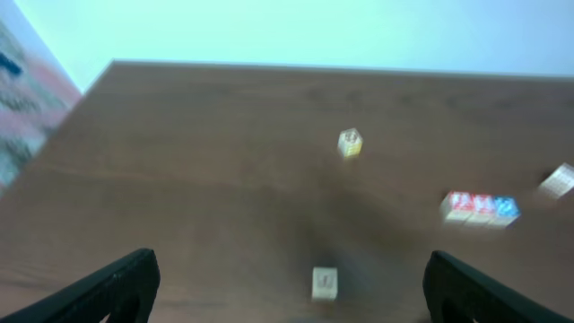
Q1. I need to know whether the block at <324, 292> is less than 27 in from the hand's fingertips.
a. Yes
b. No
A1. a. Yes

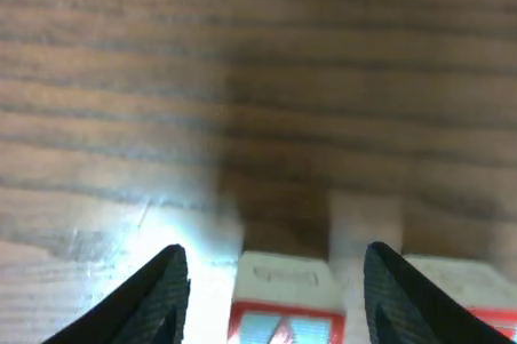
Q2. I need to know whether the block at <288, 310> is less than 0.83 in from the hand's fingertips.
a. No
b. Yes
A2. b. Yes

